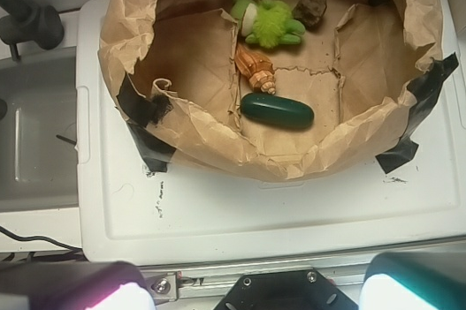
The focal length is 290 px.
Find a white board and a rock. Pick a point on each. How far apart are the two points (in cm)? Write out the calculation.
White board: pixel (286, 214), depth ≈ 28.5 cm
Rock: pixel (310, 8), depth ≈ 27.7 cm
Gap across the image ≈ 20.2 cm
Depth gap = 28.5 - 27.7 = 0.8 cm
Total distance = sqrt(gap across the image^2 + depth gap^2) = sqrt(20.2^2 + 0.8^2) = 20.2 cm
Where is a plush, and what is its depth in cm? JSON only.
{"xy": [269, 21], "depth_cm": 27.5}
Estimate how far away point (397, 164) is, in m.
0.28
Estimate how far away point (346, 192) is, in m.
0.28
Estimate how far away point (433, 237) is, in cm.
28.0
